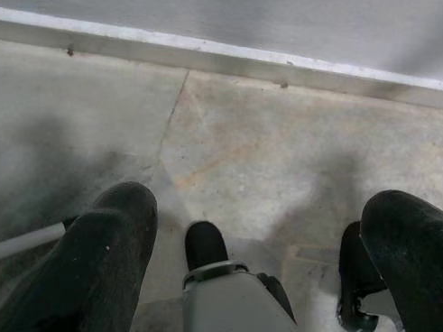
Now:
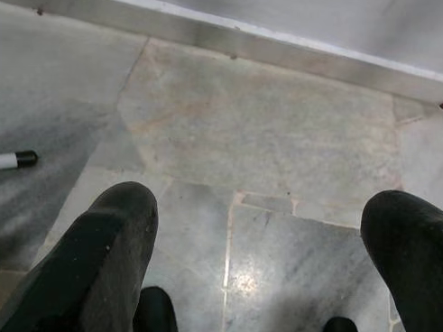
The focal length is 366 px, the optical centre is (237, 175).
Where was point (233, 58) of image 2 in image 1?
[283, 86]
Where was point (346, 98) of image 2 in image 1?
[415, 125]
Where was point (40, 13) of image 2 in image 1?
[70, 53]
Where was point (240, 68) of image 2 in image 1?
[292, 98]
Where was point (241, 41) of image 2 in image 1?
[294, 73]
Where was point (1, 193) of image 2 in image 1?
hidden
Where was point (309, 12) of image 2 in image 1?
[379, 49]
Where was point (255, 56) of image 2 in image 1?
[310, 85]
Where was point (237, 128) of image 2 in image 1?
[290, 172]
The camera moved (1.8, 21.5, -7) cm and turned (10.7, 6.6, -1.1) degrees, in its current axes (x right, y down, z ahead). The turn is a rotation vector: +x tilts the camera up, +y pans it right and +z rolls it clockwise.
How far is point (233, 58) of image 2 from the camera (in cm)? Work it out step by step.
Same point in image 1: (283, 86)
Lens distortion: small
With the camera's turn undone = (283, 86) rotated by (-10.7, -6.6, 1.1) degrees = (241, 157)
Parallax in y = 157 - 58 = 99 px
Pixels from centre = 157 - 175 = -18 px
Depth = (focal length * move down - pixels from centre * move ahead) / parallax = (366 * 21.5 - (-18) * (-7)) / 99 = (7869 - 126) / 99 = 7743 / 99 = 78.2 cm
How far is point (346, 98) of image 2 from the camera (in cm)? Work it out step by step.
Same point in image 1: (415, 125)
Lens distortion: small
With the camera's turn undone = (415, 125) rotated by (-10.7, -6.6, 1.1) degrees = (365, 197)
Parallax in y = 197 - 98 = 99 px
Pixels from centre = 197 - 175 = 22 px
Depth = (focal length * move down - pixels from centre * move ahead) / parallax = (366 * 21.5 - 22 * (-7)) / 99 = (7869 - (-154)) / 99 = 8023 / 99 = 81.0 cm
